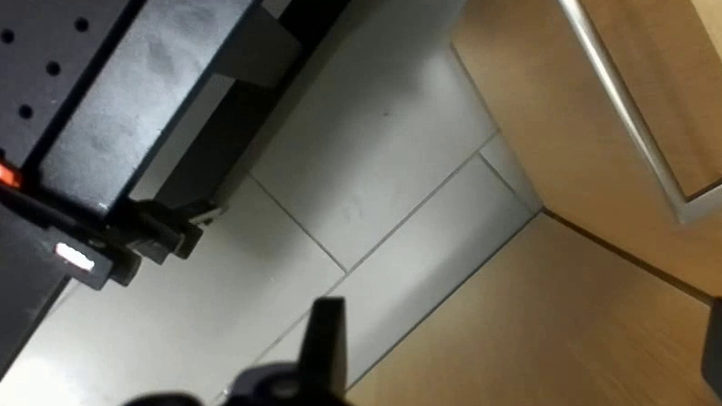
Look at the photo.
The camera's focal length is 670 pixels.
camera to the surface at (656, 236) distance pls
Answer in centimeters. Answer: Its depth is about 58.5 centimeters.
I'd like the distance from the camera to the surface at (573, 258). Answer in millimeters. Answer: 905 millimeters or so.
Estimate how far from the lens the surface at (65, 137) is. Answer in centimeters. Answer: Its depth is about 36.3 centimeters.
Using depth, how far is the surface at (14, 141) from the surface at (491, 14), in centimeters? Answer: Just about 51.4 centimeters.
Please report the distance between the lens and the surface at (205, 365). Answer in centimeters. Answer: 133.5 centimeters or so.
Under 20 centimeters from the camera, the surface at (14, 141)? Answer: No
